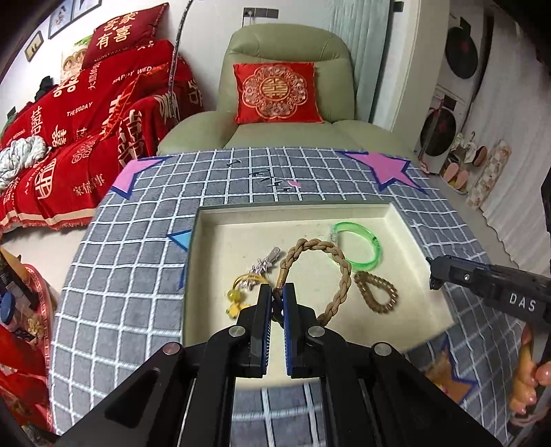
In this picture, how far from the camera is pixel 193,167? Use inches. That's 15.3 in.
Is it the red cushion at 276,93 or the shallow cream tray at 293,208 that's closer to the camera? The shallow cream tray is in front.
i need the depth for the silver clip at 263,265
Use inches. Roughly 9.2 in from the viewpoint.
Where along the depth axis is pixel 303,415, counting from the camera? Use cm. Its depth is about 14.0 cm.
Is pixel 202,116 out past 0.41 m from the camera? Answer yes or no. Yes
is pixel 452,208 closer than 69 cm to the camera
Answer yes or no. Yes
